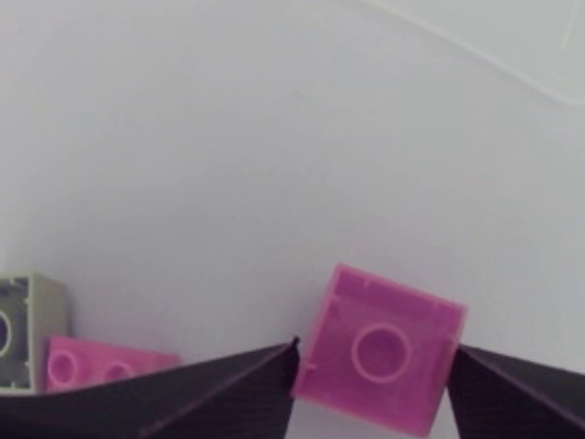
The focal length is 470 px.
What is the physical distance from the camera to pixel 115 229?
5.40 inches

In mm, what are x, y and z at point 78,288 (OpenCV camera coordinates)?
(-66, 20, 133)

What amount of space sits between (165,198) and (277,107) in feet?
0.145

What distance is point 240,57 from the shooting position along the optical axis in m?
0.152

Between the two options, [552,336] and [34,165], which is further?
[34,165]

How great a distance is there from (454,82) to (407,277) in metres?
0.067

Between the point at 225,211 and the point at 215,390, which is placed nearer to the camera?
the point at 215,390

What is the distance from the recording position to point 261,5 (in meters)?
0.159

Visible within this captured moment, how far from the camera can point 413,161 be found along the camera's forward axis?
13.6cm

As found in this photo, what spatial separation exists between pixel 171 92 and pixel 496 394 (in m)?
0.130

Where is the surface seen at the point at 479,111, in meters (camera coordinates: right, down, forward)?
(0.059, -0.035, 0.139)

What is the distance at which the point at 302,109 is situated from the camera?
0.144 meters

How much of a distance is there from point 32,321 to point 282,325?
2.67 inches

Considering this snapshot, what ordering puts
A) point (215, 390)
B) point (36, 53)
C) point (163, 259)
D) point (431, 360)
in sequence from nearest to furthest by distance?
point (215, 390) < point (431, 360) < point (163, 259) < point (36, 53)

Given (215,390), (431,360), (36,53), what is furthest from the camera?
(36,53)

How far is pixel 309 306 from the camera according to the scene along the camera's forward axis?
125 millimetres

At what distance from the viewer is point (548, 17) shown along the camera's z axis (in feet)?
0.494

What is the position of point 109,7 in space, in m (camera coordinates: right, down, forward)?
(-0.077, -0.084, 0.167)

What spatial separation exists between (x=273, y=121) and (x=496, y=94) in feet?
0.238

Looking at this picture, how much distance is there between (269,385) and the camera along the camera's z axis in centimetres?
10.5

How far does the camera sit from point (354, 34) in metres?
0.152

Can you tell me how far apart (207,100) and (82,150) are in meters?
0.046

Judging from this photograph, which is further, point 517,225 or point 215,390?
point 517,225
